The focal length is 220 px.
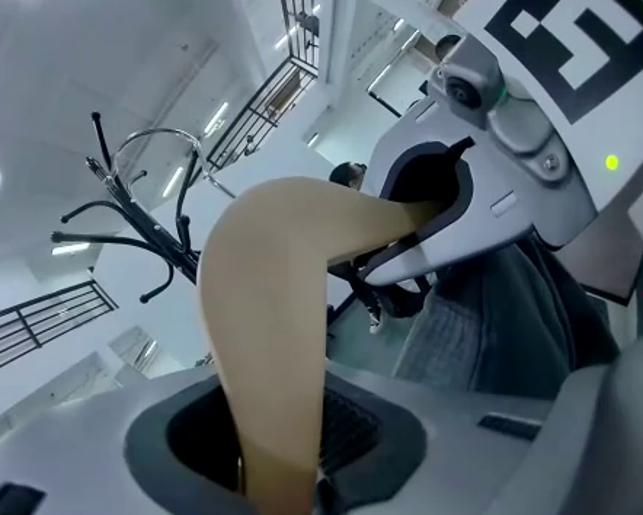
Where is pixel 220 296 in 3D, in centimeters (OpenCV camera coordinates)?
(-3.8, 1.5, 7.7)

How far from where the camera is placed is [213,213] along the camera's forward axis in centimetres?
263.7

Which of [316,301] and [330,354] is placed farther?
[330,354]

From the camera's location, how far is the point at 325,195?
113 mm

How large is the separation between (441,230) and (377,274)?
0.156ft

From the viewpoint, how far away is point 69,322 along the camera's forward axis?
1763 mm

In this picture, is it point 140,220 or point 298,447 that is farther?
point 140,220

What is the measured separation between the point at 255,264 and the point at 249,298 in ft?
0.05

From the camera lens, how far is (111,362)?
191.6cm

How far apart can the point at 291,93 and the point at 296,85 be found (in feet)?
0.87

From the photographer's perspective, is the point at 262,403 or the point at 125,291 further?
the point at 125,291

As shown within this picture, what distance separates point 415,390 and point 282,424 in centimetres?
5.0

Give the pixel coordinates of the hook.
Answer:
(102, 140)

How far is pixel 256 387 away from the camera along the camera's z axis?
72 millimetres

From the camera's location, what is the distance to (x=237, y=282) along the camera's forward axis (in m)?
0.08

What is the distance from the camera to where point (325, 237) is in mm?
106

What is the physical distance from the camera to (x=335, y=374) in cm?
8.9

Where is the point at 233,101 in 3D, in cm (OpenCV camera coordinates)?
(-199.8, -392.1, 443.3)
